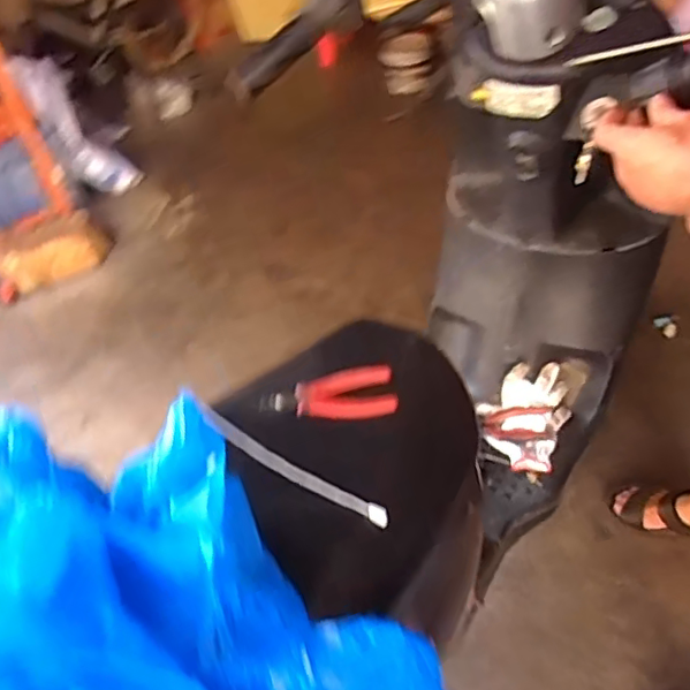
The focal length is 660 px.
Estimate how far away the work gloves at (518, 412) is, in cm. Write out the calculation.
Opposite edges: (523, 362), (523, 472)
True span across the view ≈ 18.8 cm
Apparent span = 472 - 362 = 110 px
Depth = focal length × true span / apparent span = 660 × 18.8 / 110 = 112.8 cm
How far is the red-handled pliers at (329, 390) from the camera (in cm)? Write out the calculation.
Opposite edges: (260, 410), (394, 392)
True span across the view ≈ 12.9 cm
Apparent span = √((394 - 260)² + (410 - 392)²) = 135 px
Depth = focal length × true span / apparent span = 660 × 12.9 / 135 = 63.1 cm
